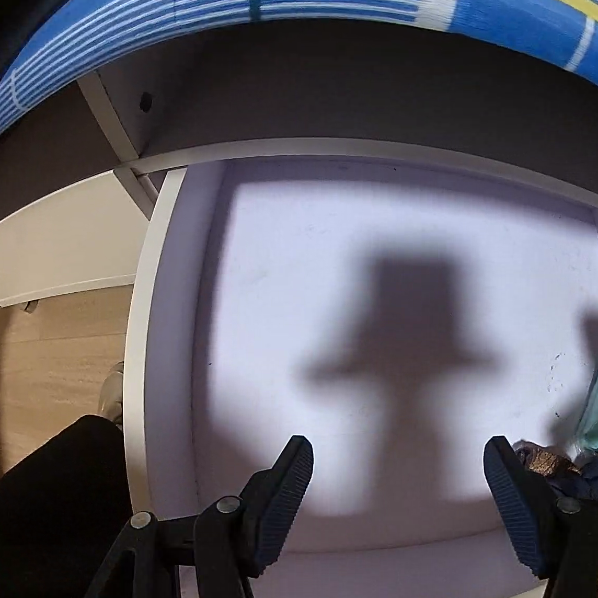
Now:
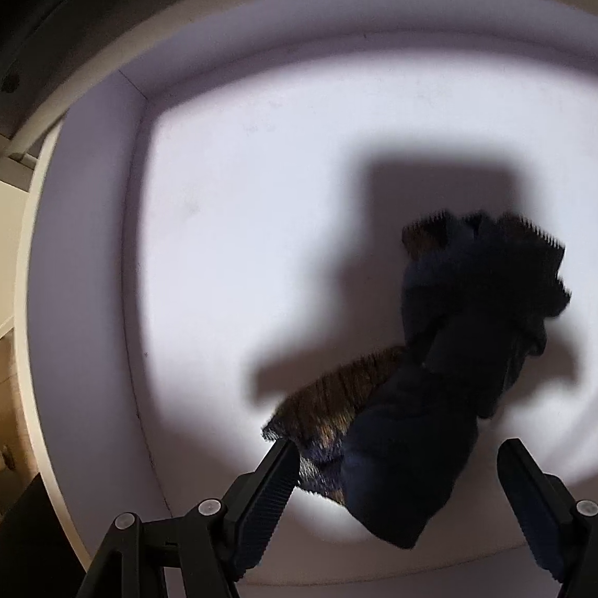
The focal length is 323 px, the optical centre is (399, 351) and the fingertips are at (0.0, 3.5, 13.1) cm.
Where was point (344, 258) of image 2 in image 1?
[361, 327]
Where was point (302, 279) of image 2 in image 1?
[332, 339]
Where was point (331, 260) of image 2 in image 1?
[354, 328]
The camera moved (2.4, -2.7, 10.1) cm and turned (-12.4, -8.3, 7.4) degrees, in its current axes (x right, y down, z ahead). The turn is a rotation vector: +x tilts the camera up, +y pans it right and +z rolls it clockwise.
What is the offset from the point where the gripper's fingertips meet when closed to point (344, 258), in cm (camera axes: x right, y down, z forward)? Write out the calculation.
Match in image 1: (361, 327)
Lens distortion: small
Corrected for the turn = (361, 327) rotated by (12.4, 8.3, -7.4) degrees = (400, 257)
Disparity in x = 400 - 344 = 56 px
Pixels from centre = 400 - 399 = 1 px
Depth = (focal length * move right - pixels from centre * move ahead) / disparity = (323 * 2.4 - 1 * 10.1) / 56 = (775.2 - 10.1) / 56 = 765.1 / 56 = 13.7 cm
Right of the camera ~ -2.4 cm
Down from the camera ~ -4.1 cm
Offset = (right, down, depth) - fingertips = (-2.4, -4.1, 13.7) - (0.0, 3.5, 13.1) = (-2.4, -7.6, 0.6) cm
Would the fingertips close on that exact spot? no
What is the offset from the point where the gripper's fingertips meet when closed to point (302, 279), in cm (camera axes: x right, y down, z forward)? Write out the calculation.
Match in image 1: (332, 339)
Lens distortion: small
Corrected for the turn = (332, 339) rotated by (12.4, 8.3, -7.4) degrees = (373, 274)
Disparity in x = 373 - 302 = 71 px
Pixels from centre = 373 - 399 = -26 px
Depth = (focal length * move right - pixels from centre * move ahead) / disparity = (323 * 2.4 - (-26) * 10.1) / 71 = (775.2 - (-262.6)) / 71 = 1037.8 / 71 = 14.6 cm
Right of the camera ~ -4.6 cm
Down from the camera ~ -3.4 cm
Offset = (right, down, depth) - fingertips = (-4.6, -3.4, 14.6) - (0.0, 3.5, 13.1) = (-4.6, -6.9, 1.5) cm
Would the fingertips close on that exact spot? no
